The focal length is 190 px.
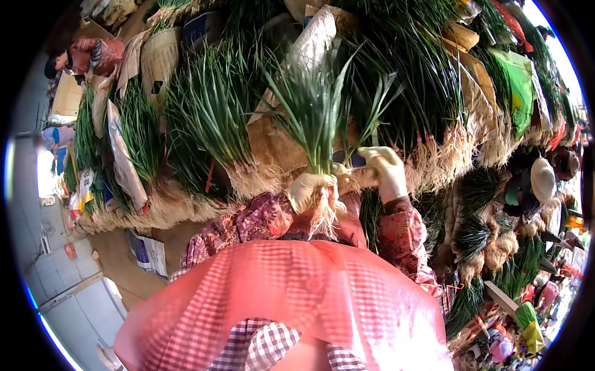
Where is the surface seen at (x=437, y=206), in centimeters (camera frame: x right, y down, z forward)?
(106.5, 16.0, 116.3)

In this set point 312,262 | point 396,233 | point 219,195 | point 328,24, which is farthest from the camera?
point 219,195

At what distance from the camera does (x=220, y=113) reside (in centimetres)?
46.1

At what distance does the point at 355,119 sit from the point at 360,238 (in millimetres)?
349

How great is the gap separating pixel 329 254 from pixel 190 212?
80.3cm

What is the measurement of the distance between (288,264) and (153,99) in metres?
0.820

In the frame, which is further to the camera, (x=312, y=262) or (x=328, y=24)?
(x=328, y=24)

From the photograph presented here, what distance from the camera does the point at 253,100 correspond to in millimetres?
491

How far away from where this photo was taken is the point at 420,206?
1.091m

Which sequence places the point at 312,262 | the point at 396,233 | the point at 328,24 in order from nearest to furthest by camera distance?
the point at 312,262 < the point at 396,233 < the point at 328,24

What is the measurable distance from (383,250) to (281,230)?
222 mm

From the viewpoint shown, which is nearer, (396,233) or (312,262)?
(312,262)

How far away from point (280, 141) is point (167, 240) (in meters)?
1.703

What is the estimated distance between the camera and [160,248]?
1.524m

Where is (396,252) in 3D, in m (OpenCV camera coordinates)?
(0.193, 0.132, 0.323)

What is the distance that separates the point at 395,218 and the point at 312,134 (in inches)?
9.41

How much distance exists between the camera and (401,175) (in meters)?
0.350

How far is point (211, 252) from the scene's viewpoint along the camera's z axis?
299 mm

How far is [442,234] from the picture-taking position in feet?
3.898

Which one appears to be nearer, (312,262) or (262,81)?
(312,262)

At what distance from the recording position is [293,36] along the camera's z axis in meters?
0.479

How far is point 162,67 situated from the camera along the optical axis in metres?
0.533

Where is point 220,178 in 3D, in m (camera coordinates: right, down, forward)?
(-0.254, -0.023, 0.597)
